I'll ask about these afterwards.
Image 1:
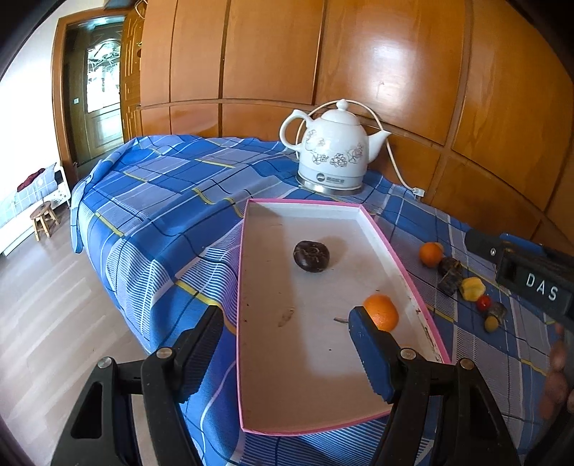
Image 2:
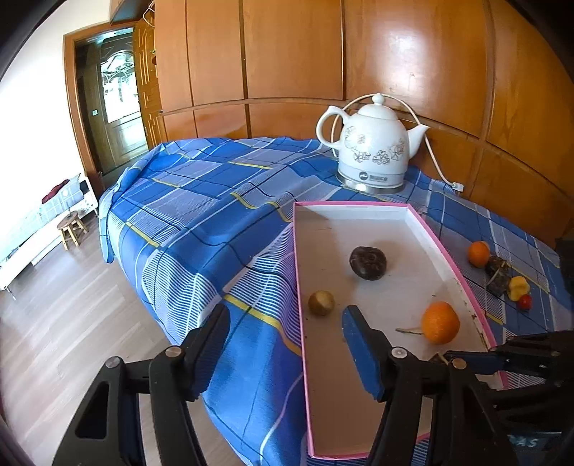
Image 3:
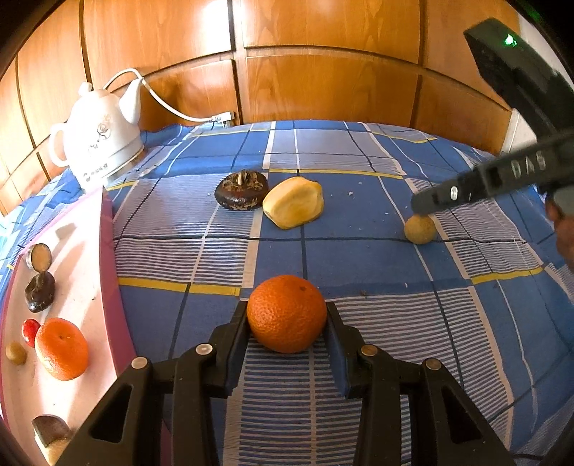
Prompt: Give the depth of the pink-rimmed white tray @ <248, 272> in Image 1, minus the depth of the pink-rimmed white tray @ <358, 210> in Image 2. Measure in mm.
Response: -66

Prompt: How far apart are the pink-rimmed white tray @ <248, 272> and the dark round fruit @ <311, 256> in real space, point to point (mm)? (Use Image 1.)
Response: 74

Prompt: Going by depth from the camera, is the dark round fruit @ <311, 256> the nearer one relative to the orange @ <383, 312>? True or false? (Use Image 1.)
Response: false

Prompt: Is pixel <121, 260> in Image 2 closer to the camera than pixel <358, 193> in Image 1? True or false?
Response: true

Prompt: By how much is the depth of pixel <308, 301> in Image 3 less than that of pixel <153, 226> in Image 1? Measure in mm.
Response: 195

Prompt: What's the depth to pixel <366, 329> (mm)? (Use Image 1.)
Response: 90

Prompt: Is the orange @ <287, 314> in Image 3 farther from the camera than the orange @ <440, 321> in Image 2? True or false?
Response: false

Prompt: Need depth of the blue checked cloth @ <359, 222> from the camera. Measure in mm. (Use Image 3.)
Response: 179

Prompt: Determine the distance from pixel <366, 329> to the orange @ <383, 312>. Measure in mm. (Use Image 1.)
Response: 105

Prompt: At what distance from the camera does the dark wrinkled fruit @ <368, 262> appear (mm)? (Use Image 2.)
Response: 219

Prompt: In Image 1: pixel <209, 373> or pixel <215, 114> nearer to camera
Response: pixel <209, 373>

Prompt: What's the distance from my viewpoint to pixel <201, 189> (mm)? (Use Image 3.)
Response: 216

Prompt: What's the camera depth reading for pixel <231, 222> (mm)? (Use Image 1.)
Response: 320

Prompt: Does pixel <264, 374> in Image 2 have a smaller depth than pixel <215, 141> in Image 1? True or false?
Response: true

